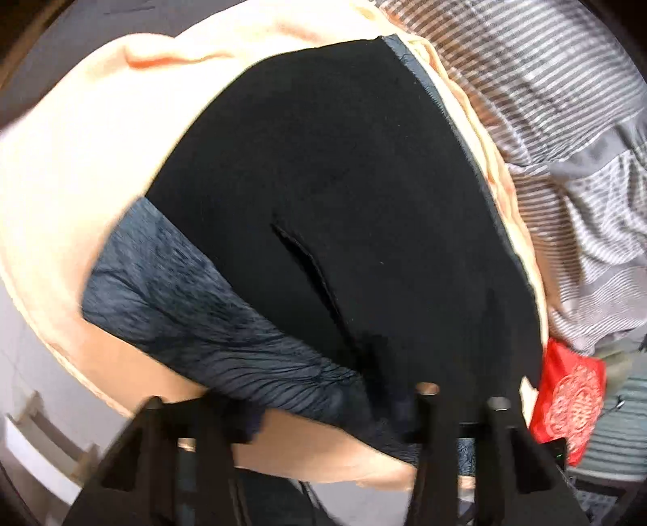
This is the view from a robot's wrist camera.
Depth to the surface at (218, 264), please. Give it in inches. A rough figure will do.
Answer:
3 in
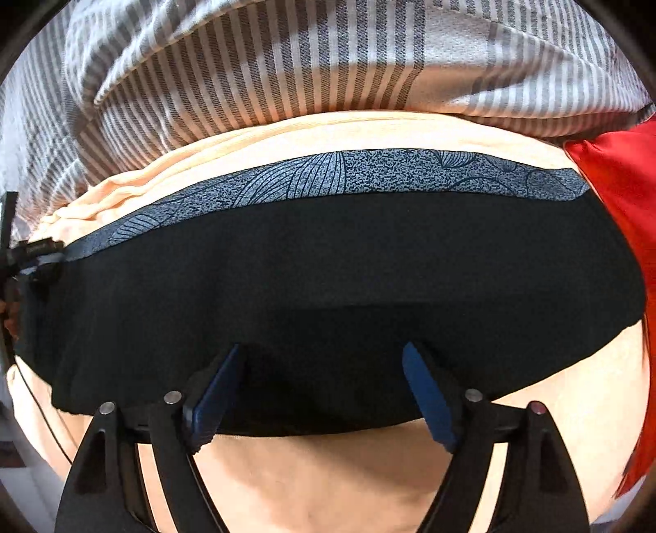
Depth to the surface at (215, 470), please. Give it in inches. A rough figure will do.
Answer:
5 in
